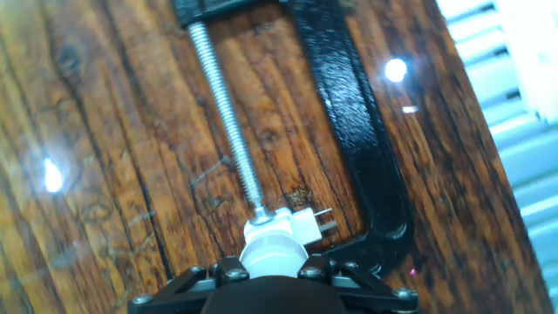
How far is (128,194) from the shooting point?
1.146ft

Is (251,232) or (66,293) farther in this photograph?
(66,293)

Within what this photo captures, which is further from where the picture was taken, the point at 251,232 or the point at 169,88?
the point at 169,88

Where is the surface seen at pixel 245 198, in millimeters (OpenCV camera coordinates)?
(-32, 40, 352)

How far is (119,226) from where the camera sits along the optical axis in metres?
0.351

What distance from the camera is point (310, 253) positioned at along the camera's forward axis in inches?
13.94

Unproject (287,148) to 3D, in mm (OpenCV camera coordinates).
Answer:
(5, -4, 352)

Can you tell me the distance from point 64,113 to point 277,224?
20.8cm

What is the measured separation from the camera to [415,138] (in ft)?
1.158

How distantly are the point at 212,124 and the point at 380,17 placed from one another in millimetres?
175

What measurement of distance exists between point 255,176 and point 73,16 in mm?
208

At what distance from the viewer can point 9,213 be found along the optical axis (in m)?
0.347

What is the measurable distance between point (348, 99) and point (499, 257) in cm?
20.1

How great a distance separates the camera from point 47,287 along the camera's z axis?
0.352 meters

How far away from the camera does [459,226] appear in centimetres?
35.9

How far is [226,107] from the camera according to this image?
328 millimetres

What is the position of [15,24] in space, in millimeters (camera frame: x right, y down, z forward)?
(-229, -110, 338)

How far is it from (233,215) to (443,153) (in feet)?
0.644

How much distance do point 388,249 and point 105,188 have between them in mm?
255

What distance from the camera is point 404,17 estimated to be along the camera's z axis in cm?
34.7

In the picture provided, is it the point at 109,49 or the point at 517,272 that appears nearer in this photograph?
the point at 109,49
